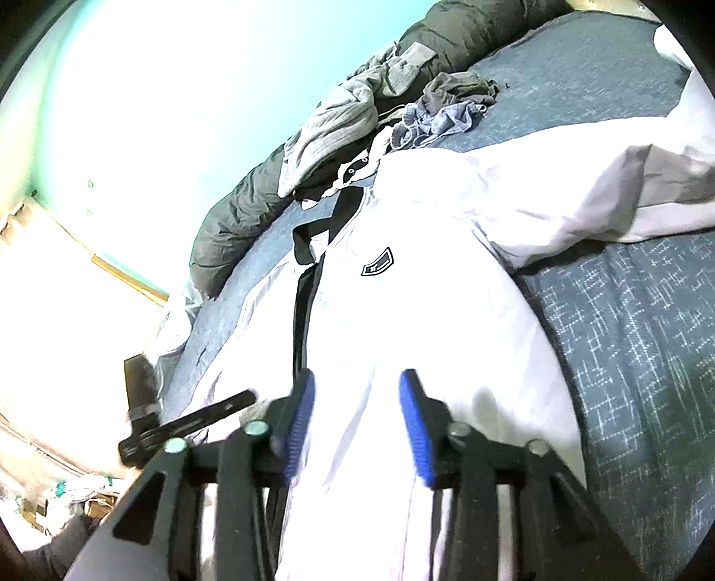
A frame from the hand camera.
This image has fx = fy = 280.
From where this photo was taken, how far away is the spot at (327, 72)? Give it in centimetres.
approx. 76.5 cm

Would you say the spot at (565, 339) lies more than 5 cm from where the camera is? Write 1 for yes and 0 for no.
1

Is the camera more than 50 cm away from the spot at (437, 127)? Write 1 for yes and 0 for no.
0

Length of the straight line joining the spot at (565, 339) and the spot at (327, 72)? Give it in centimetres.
approx. 113.6 cm

